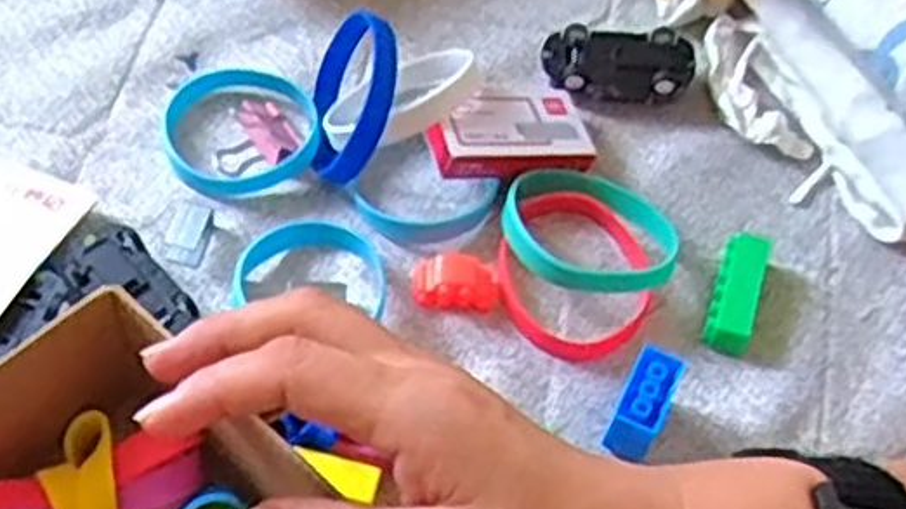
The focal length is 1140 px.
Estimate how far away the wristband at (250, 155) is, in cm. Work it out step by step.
Endpoints: (162, 132), (320, 132)
True span ~ 6.8 cm
Span in pixels = 320 - 162 = 158 px
Depth = focal length * true span / span in pixels = 1140 * 6.8 / 158 = 49.1 cm
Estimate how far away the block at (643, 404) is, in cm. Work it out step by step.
Endpoints: (666, 352), (621, 460)
True span ~ 4.3 cm
Span in pixels = sqrt((666 - 621)**2 + (460 - 352)**2) = 117 px
Depth = focal length * true span / span in pixels = 1140 * 4.3 / 117 = 41.9 cm
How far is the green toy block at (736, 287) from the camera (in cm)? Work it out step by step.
Endpoints: (751, 233), (721, 354)
True span ~ 4.9 cm
Span in pixels = sqrt((751 - 721)**2 + (354 - 233)**2) = 125 px
Depth = focal length * true span / span in pixels = 1140 * 4.9 / 125 = 44.7 cm
